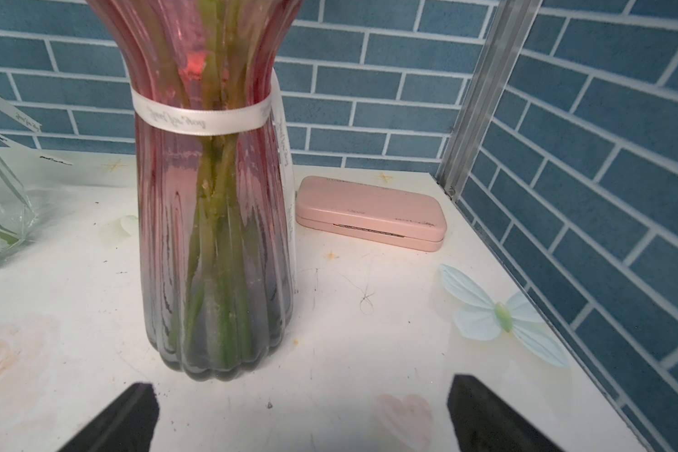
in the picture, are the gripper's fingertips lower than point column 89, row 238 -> Yes.
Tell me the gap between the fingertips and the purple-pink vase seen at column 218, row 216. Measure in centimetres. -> Around 8.3 cm to the purple-pink vase seen at column 218, row 216.
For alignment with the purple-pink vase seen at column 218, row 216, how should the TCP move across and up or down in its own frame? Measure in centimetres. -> To center the purple-pink vase seen at column 218, row 216 on the tool axis, the gripper moves 3.8 cm left and 2.0 cm up.
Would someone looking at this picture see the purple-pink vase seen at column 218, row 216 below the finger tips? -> No.
